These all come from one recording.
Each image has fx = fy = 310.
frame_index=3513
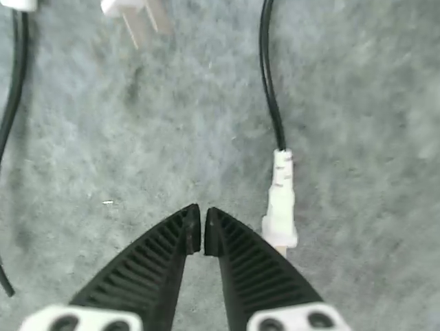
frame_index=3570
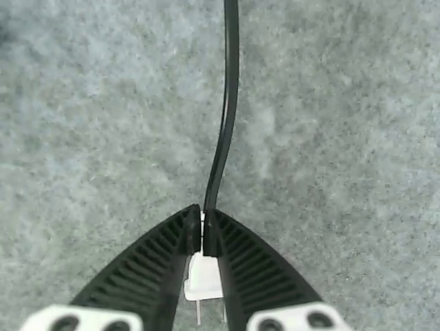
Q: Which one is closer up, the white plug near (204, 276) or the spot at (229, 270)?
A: The spot at (229, 270)
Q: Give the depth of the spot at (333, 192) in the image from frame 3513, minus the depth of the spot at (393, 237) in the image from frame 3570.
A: -0.025 meters
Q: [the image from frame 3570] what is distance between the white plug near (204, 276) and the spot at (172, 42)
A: 0.101 meters
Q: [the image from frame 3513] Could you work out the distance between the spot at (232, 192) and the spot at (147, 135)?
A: 0.046 meters
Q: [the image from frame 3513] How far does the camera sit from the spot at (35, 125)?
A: 0.132 meters
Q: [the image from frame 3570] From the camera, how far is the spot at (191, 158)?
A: 0.142 meters
